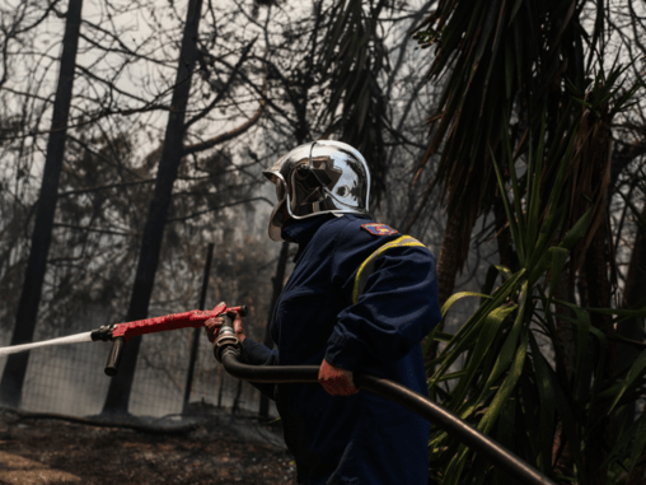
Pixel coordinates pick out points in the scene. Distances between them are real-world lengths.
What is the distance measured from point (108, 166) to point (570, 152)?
5.03 m

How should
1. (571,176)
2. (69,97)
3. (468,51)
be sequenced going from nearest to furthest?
1. (571,176)
2. (468,51)
3. (69,97)

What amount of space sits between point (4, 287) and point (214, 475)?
347 centimetres

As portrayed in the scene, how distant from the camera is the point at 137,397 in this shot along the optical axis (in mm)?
6710

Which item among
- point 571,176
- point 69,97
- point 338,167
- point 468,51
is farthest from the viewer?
point 69,97

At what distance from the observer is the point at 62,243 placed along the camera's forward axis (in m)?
5.83

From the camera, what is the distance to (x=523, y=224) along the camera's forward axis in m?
1.73

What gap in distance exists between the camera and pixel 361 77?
402 cm

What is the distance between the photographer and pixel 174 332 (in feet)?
24.3

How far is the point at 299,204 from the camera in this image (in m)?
1.34

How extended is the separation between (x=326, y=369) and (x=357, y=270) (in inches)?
8.1

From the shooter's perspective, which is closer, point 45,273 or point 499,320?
point 499,320

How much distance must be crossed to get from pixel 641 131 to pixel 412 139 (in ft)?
16.1

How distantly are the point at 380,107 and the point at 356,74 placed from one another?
347 millimetres

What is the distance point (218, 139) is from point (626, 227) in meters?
5.52

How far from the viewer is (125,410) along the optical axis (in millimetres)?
5207

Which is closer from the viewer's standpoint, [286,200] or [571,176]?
[286,200]

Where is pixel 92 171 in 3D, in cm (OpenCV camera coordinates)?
(-237, -73, 570)

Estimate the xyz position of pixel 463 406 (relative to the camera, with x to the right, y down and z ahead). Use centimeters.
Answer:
(42, 49, 165)

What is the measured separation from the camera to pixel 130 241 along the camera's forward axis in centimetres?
589

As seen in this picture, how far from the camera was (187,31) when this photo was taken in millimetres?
5367

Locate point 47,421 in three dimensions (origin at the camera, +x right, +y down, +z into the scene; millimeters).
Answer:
(-2141, 1395, 4331)
